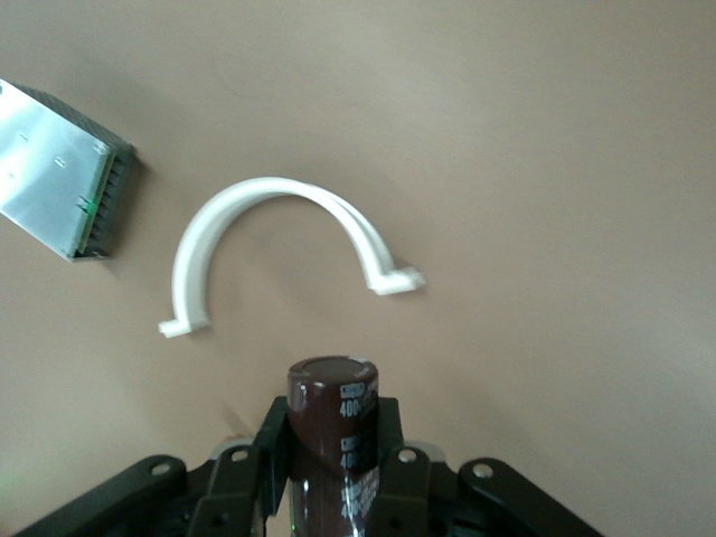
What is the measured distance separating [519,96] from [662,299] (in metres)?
0.143

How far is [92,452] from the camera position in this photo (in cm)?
39.7

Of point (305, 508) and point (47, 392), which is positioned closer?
point (305, 508)

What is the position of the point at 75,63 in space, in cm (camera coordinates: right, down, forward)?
(-23.6, -17.3, 35.5)

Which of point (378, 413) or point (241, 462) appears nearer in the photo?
point (241, 462)

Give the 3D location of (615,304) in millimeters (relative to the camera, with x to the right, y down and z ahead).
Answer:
(149, 19, 253)

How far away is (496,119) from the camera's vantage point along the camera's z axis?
0.262 metres

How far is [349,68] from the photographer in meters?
0.285

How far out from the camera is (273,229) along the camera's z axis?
31.5 cm

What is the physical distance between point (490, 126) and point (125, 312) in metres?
0.322

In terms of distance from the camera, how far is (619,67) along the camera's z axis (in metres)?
0.239

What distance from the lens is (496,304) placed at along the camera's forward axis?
273 mm

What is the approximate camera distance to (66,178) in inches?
12.72

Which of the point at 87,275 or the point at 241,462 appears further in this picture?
the point at 87,275

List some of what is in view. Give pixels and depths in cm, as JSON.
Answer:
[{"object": "white curved clamp", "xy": [280, 188], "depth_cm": 29.3}, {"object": "dark brown capacitor", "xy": [336, 420], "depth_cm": 12.9}, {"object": "silver metal box", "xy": [56, 185], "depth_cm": 32.7}]

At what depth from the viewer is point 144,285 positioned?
0.358 m

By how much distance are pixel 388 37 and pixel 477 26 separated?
0.179ft

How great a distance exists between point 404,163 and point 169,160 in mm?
187
